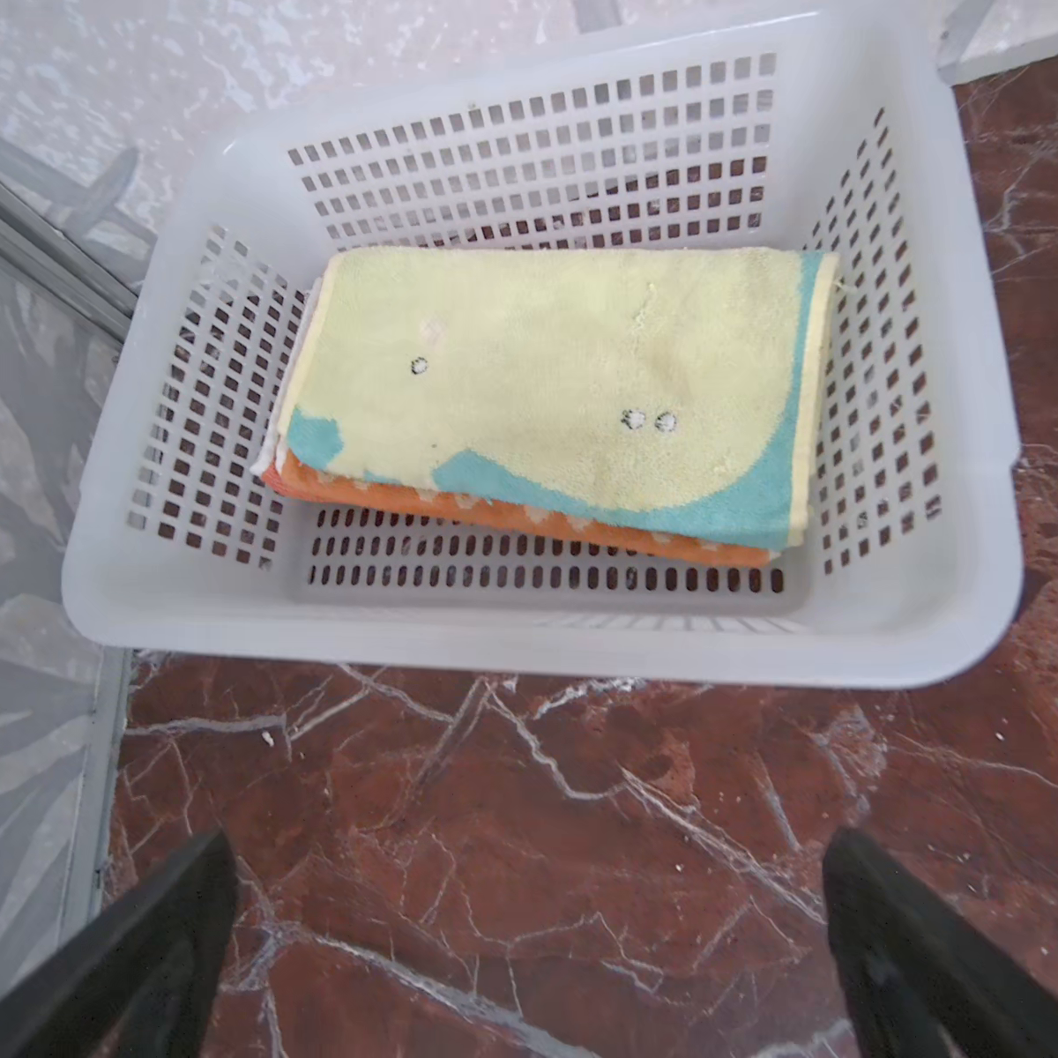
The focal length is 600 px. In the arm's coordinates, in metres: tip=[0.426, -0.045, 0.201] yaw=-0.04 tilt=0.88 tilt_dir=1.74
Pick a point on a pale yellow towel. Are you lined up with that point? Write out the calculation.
Pale yellow towel: pixel (547, 384)
Where the gripper would land, going straight down: (630, 815)
Error right in the image ≈ -0.022 m
Error up in the image ≈ 0.179 m
Image right, in the arm's axes = (cos(yaw), sin(yaw)) = (cos(-0.04), sin(-0.04)) = (0.999, -0.040)
Image up, in the arm's axes = (-sin(yaw), cos(yaw)) = (0.040, 0.999)
Move = error right × image right + error up × image up = -0.022 × (0.999, -0.040) + 0.179 × (0.040, 0.999) = (-0.015, 0.180) m
Goal = tip + move = (0.426, -0.045) + (-0.015, 0.180) = (0.411, 0.135) m
Length of the move = √((-0.015)² + 0.180²) = 0.181 m
Lined up (within 0.02 m)? 0.181 ≥ 0.02, so no
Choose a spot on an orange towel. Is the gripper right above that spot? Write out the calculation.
Orange towel: pixel (511, 523)
Where the gripper would land, going straight down: (630, 815)
Error right in the image ≈ -0.047 m
Error up in the image ≈ 0.125 m
Image right, in the arm's axes = (cos(yaw), sin(yaw)) = (cos(-0.04), sin(-0.04)) = (0.999, -0.040)
Image up, in the arm's axes = (-sin(yaw), cos(yaw)) = (0.040, 0.999)
Move = error right × image right + error up × image up = -0.047 × (0.999, -0.040) + 0.125 × (0.040, 0.999) = (-0.042, 0.127) m
Goal = tip + move = (0.426, -0.045) + (-0.042, 0.127) = (0.384, 0.082) m
Length of the move = √((-0.042)² + 0.127²) = 0.134 m
Lined up (within 0.02 m)? 0.134 ≥ 0.02, so no
